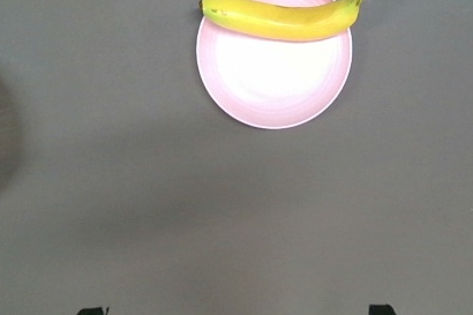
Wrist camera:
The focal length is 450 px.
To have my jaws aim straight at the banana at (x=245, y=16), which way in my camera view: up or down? Up.
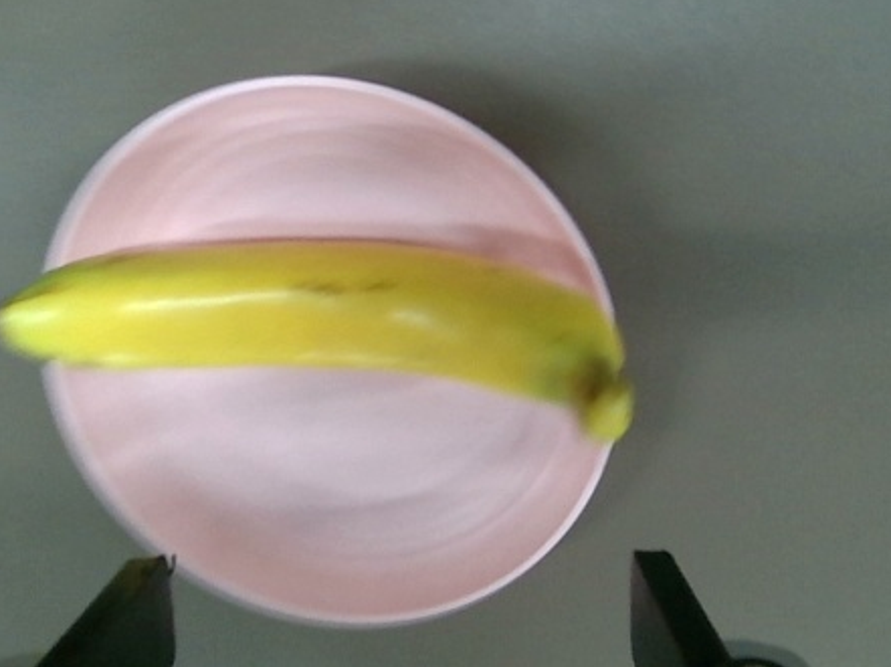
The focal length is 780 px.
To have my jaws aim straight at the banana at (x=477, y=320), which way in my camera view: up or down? Up.
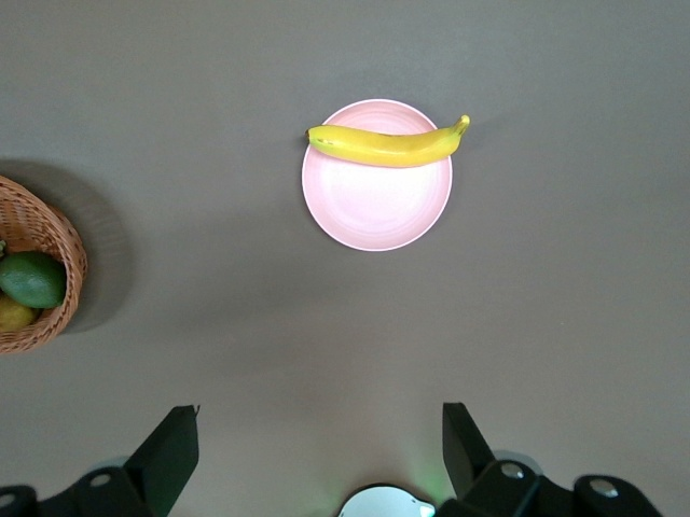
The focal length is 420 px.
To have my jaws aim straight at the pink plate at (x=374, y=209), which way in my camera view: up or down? Up.
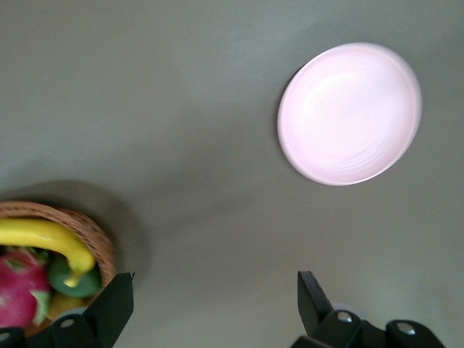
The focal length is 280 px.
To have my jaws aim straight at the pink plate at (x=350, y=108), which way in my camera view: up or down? Up.
